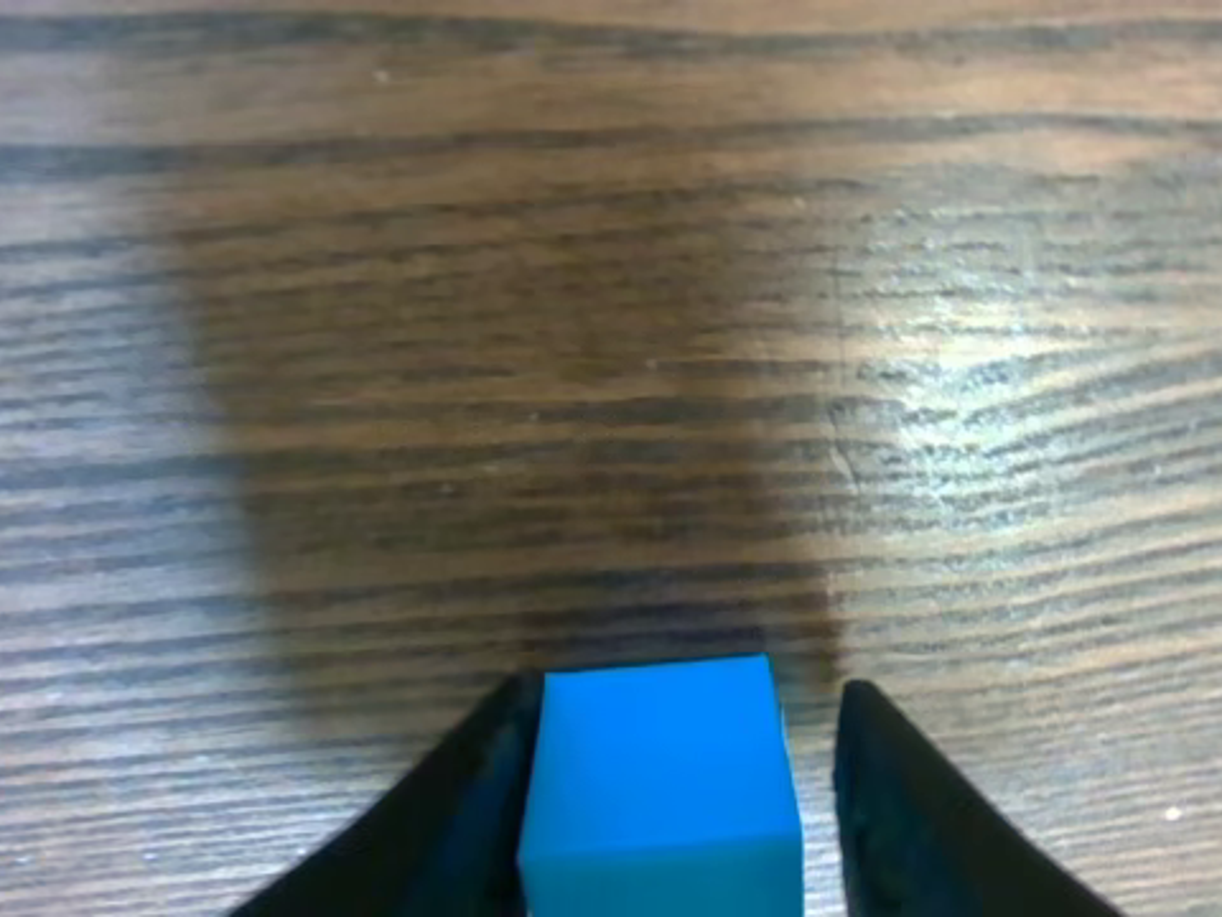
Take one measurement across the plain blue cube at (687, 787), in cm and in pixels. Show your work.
True size ≈ 2.5 cm
Edge pixels: (530, 787), (793, 787)
Size in pixels = 793 - 530 = 263 px
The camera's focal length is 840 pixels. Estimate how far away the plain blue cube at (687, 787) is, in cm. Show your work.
Distance = focal length · true size / size in pixels = 840 · 2.5 / 263 = 8.0 cm
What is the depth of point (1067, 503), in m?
0.09
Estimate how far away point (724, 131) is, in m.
0.07
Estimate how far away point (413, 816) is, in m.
0.06
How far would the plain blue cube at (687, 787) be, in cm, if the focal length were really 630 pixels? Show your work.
Distance = focal length · true size / size in pixels = 630 · 2.5 / 263 = 6.0 cm
